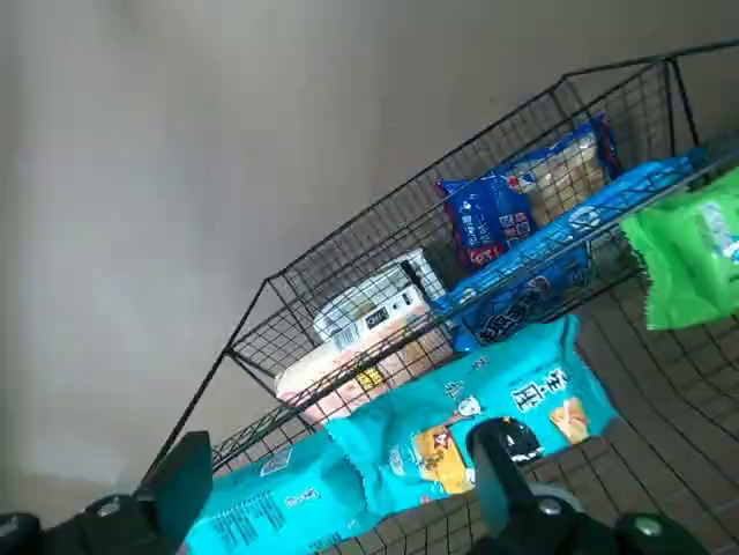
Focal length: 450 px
How far off is the green bag at column 693, row 249 from the hand's fingertips? Round it.
=> 15cm
